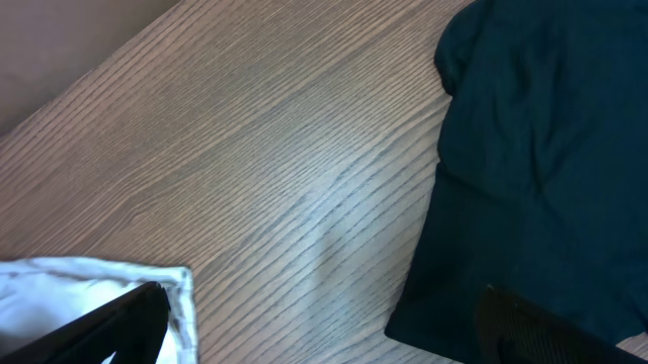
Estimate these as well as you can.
camera depth of the black T-shirt at pixel (537,228) (millimetres): 260
the black T-shirt at pixel (537,228) lateral side: right
